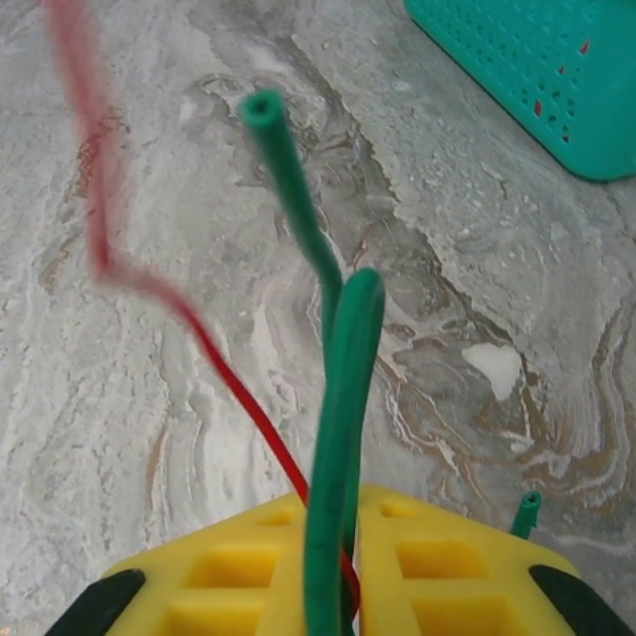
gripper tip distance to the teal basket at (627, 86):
18 centimetres
